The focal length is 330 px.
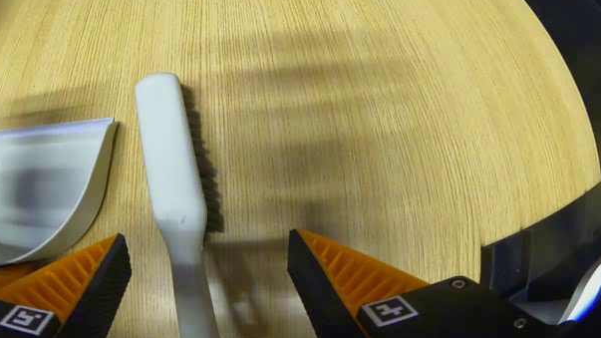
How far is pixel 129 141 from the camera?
22.3cm

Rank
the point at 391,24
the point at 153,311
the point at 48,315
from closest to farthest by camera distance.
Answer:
the point at 48,315
the point at 153,311
the point at 391,24

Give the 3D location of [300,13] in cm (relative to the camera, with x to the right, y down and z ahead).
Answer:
(0.8, -15.9, 26.4)

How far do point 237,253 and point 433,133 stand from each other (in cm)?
17.8

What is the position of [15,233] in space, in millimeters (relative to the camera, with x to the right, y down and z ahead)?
(-226, 81, 187)

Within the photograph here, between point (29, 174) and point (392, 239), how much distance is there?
29.6 cm

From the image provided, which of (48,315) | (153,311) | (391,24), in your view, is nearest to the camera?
(48,315)

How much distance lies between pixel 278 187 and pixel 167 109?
9.7cm

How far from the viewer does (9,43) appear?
23.0 centimetres

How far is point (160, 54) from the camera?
243 mm

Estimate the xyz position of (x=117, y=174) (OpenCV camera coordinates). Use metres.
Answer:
(-0.138, 0.010, 0.215)

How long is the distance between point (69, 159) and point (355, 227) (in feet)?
0.752

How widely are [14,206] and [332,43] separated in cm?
32.5

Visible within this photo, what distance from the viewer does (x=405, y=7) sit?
0.275 meters

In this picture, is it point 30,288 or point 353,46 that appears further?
point 353,46

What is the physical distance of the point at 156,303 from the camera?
0.646 feet

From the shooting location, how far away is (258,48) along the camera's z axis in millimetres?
251

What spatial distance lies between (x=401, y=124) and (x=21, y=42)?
41.4 centimetres

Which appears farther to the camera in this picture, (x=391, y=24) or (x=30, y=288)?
(x=391, y=24)

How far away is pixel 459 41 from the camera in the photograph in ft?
0.882

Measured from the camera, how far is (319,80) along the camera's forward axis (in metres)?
0.248

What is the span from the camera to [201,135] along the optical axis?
22.7cm

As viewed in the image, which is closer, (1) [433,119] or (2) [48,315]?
(2) [48,315]
